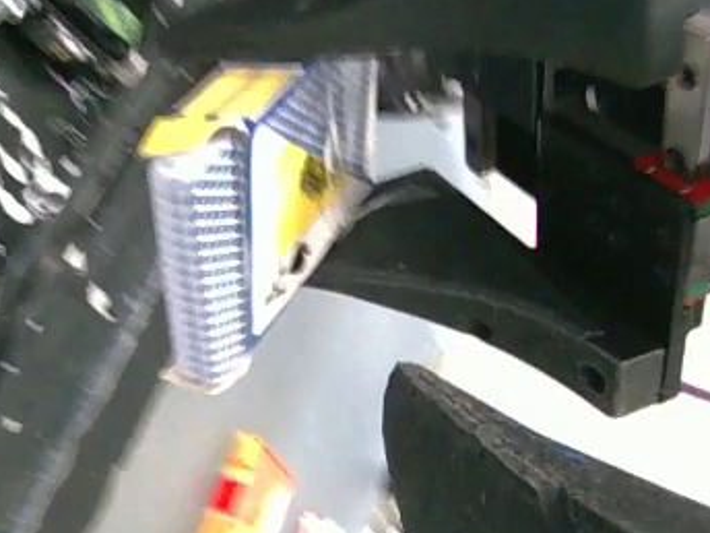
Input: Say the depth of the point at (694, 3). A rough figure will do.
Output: 17 centimeters.
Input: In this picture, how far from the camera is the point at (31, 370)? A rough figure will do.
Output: 45 centimeters.
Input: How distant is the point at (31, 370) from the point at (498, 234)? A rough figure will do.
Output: 29 centimeters.
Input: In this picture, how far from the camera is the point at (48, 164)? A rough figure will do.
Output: 45 centimeters.
